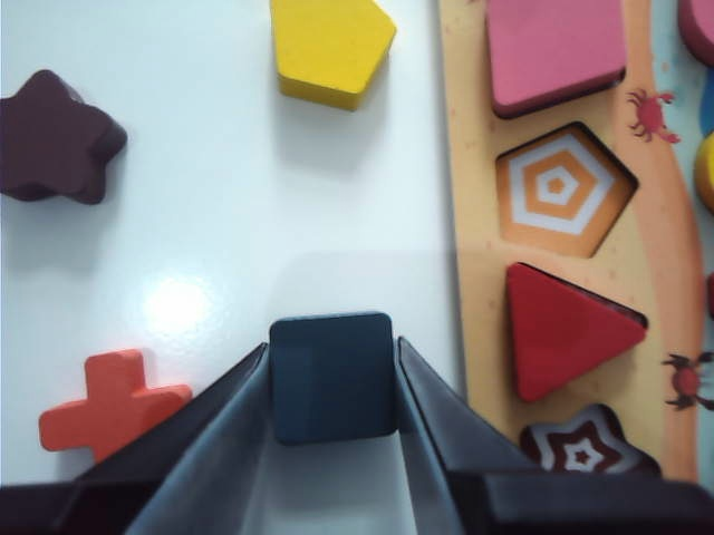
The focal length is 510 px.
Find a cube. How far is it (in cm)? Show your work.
Position in the image: (334, 375)
Opposite edges: (328, 315), (337, 441)
Apparent size = √((337 − 328)² + (441 − 315)²) = 126 px
True size ≈ 2.9 cm
Distance from the camera = focal length × true size ÷ apparent size = 510 × 2.9 ÷ 126 = 11.7 cm
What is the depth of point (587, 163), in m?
0.144
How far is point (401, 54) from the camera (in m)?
0.159
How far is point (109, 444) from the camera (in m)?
0.131
